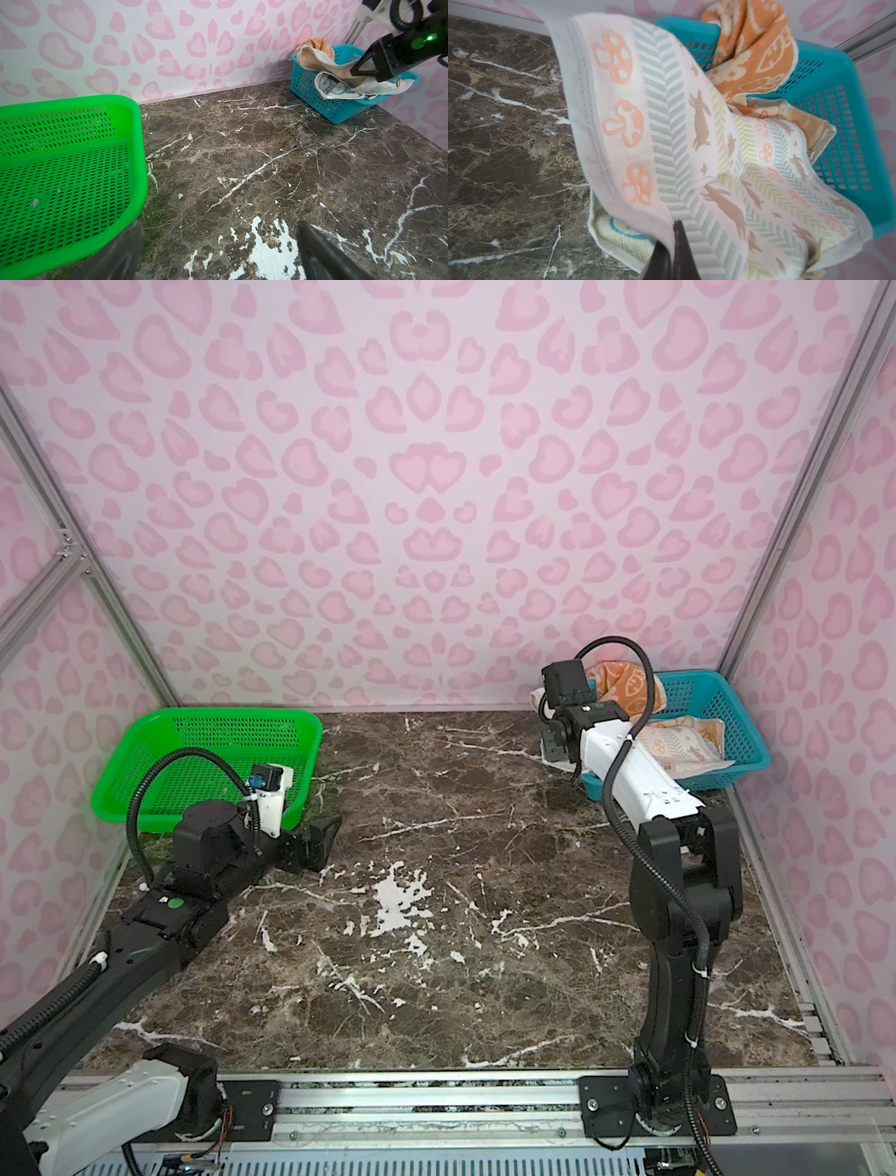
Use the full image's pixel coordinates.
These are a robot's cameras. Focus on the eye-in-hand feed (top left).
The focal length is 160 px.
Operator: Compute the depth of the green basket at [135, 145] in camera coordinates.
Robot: 247 mm.
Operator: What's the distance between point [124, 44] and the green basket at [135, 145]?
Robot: 275 mm.
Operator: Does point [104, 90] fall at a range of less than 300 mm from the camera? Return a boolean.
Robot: False
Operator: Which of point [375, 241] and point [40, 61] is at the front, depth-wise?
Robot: Point [375, 241].
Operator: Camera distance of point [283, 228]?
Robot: 285 mm.
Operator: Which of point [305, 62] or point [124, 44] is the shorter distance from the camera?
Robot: Point [124, 44].
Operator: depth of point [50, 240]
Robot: 236 mm.
